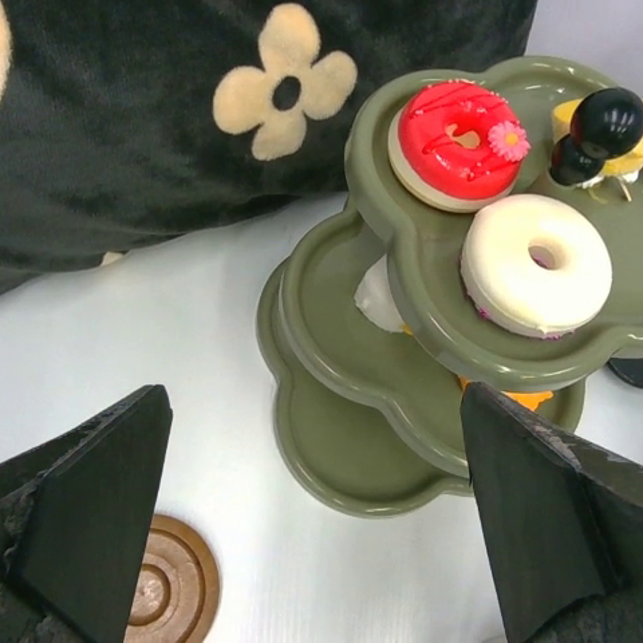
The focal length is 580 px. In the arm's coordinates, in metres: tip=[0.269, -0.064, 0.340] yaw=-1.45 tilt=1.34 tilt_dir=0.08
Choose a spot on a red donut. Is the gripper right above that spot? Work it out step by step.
Red donut: at (457, 137)
Where the gripper would land: (258, 535)
Offset right in the picture ≈ 0.082 m
Offset up in the picture ≈ 0.164 m
Picture right, in the arm's axes = (cos(yaw), sin(yaw)) = (cos(-1.45), sin(-1.45)) = (0.121, -0.993)
Picture up, in the arm's axes = (-sin(yaw), cos(yaw)) = (0.993, 0.121)
Move = offset right * picture right + offset up * picture up = 0.082 * (0.121, -0.993) + 0.164 * (0.993, 0.121) = (0.173, -0.062) m
Goal = tip + move = (0.269, -0.064) + (0.173, -0.062) = (0.442, -0.126) m
Length of the move = sqrt(0.173^2 + (-0.062)^2) = 0.184 m
Lined up (within 0.02 m)? 0.184 >= 0.02, so no
